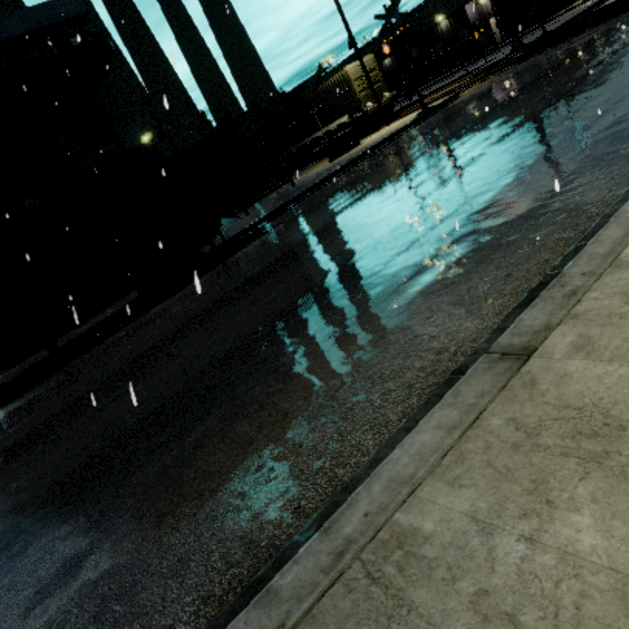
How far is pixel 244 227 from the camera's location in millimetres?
19776

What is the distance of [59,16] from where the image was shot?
19.4m

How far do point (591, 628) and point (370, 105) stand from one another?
33.2 meters

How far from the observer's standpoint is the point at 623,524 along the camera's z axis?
6.40 feet

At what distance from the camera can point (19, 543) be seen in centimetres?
487

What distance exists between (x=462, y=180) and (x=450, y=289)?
5106 millimetres

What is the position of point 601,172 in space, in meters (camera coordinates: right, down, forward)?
(3.50, -1.71, 6.52)

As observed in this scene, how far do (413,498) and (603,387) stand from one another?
116cm

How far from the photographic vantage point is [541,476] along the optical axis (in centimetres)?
233

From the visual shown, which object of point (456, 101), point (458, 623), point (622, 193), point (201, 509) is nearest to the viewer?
point (458, 623)

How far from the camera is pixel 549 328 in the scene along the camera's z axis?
3.38m

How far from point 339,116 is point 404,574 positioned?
34.6 metres

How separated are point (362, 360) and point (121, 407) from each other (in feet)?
14.5

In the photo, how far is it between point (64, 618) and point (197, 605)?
1300mm

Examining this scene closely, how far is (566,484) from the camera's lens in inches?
87.9

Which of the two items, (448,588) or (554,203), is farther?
(554,203)

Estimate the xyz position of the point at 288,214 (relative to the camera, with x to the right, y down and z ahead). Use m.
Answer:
(-1.07, -3.75, 19.27)

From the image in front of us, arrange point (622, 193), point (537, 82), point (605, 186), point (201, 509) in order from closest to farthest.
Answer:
point (201, 509) < point (622, 193) < point (605, 186) < point (537, 82)

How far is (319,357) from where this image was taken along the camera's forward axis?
552 centimetres

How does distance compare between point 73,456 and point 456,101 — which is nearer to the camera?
point 73,456

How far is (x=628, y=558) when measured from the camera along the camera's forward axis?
182 centimetres

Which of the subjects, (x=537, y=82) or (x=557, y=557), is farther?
(x=537, y=82)

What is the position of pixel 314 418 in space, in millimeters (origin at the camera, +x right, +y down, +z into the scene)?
(-11, 940, 4363)
